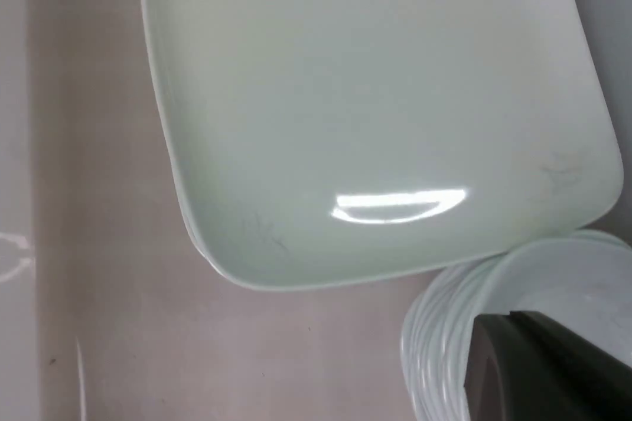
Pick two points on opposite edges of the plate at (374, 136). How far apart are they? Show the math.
Physical size ~ 23.7 cm
Edges: (168, 145), (617, 145)
Size in the image = 617 - 168 = 449 px
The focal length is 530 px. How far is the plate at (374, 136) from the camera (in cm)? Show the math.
Distance = focal length * physical size / size in the image = 530 * 23.7 / 449 = 28.0 cm
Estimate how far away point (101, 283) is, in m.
0.304
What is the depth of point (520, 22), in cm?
31.8
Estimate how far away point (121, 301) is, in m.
0.305
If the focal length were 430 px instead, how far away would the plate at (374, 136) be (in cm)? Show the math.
Distance = focal length * physical size / size in the image = 430 * 23.7 / 449 = 22.7 cm
